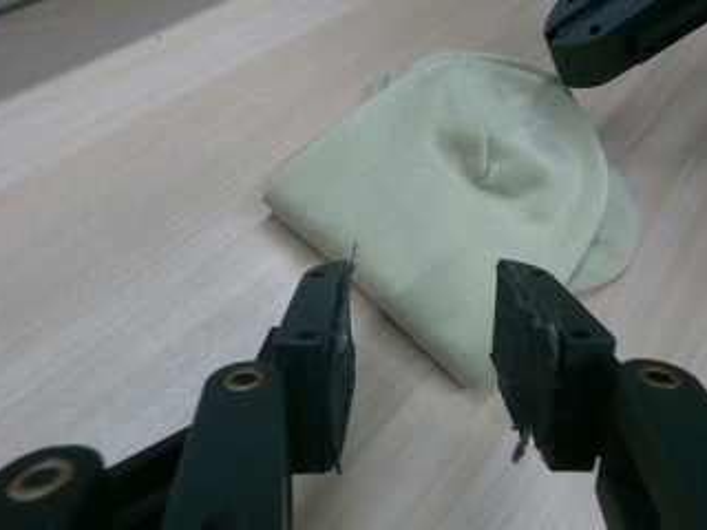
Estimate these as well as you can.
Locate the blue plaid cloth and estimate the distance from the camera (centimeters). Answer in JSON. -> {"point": null, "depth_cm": null}
